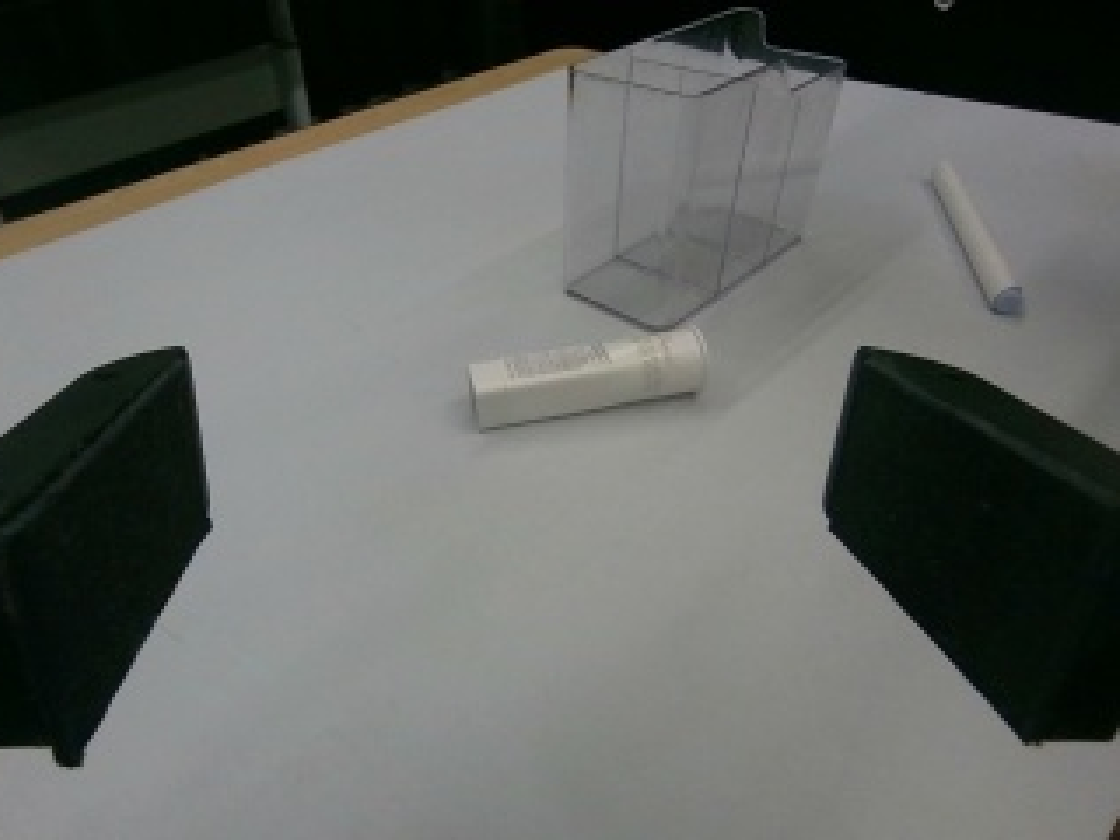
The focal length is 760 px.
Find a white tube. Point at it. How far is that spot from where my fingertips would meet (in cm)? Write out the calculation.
Where the fingertips would meet: pixel (499, 387), depth ≈ 10.8 cm
White tube: pixel (533, 386), depth ≈ 28.0 cm
Ahead = object depth − fingertip depth = 28.0 − 10.8 = 17.2 cm
Right of the fingertips ≈ 2.0 cm
Down from the fingertips ≈ -0.8 cm
Distance = √(ahead² + right² + down²) = √(17.2² + 2.0² + (-0.8)²) = 17.3 cm
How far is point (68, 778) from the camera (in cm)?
19.4
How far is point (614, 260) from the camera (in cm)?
33.2
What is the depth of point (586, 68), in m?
0.31
